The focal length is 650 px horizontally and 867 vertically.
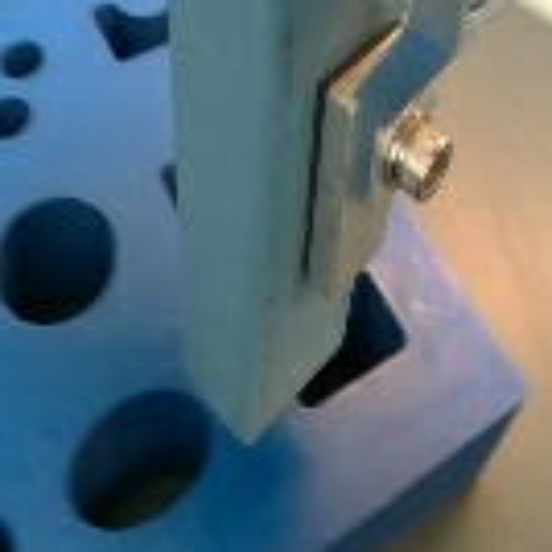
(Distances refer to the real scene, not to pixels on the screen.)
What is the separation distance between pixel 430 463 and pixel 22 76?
0.682 ft

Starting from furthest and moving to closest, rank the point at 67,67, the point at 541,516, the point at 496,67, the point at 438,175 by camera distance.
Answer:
1. the point at 496,67
2. the point at 67,67
3. the point at 541,516
4. the point at 438,175

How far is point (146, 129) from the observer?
0.26 meters

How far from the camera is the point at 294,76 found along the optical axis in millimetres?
117

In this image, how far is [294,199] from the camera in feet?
0.44

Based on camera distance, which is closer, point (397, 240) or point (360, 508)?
point (360, 508)

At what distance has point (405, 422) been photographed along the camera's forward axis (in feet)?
0.67

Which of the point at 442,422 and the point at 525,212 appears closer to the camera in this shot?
the point at 442,422

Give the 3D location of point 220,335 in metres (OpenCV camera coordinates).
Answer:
(-0.014, 0.011, 0.159)

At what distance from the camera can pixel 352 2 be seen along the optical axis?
4.70 inches

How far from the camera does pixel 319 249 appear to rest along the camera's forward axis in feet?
0.47

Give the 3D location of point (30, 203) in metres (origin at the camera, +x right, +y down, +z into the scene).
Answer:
(-0.090, -0.020, 0.233)

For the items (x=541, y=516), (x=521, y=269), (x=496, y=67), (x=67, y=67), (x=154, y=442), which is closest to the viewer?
(x=154, y=442)

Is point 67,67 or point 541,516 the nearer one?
point 541,516

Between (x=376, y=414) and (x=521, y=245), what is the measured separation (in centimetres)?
14.1

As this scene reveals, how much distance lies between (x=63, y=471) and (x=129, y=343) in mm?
38

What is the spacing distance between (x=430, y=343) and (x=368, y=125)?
0.11 m

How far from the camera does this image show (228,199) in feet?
0.44

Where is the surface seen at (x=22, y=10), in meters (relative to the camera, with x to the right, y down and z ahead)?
(-0.111, -0.087, 0.284)

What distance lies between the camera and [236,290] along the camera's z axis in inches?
5.74

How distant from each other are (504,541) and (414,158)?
162mm

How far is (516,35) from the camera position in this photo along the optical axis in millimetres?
385

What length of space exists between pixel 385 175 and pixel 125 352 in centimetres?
11.2
